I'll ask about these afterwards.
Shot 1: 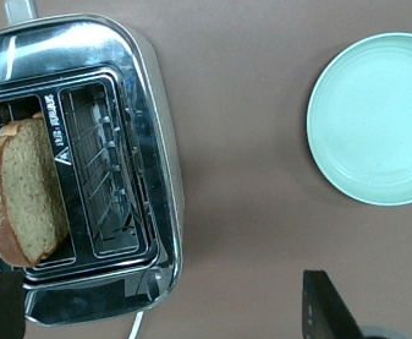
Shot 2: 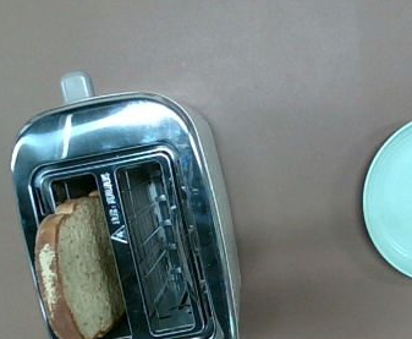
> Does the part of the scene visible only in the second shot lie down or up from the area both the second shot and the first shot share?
Up.
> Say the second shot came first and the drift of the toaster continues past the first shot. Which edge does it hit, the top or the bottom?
The top.
